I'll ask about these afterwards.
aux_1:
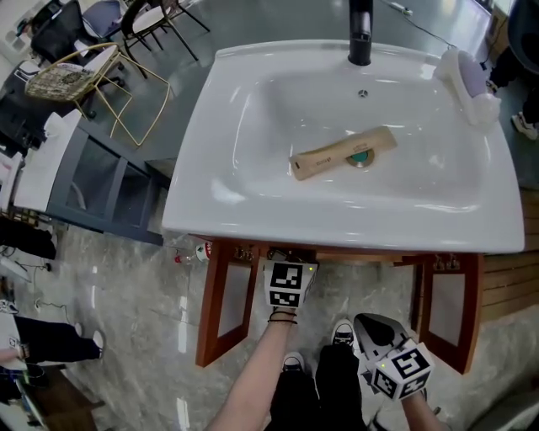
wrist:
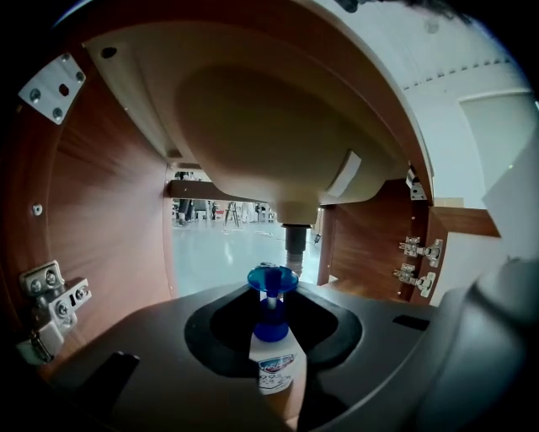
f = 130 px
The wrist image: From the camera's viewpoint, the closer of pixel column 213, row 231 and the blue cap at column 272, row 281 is the blue cap at column 272, row 281.
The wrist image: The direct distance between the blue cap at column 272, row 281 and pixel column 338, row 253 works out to 0.464 m.
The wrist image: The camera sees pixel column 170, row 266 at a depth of 0.273 m.
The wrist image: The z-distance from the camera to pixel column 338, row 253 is 0.462 m.
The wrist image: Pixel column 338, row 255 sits 0.465 m from the camera.
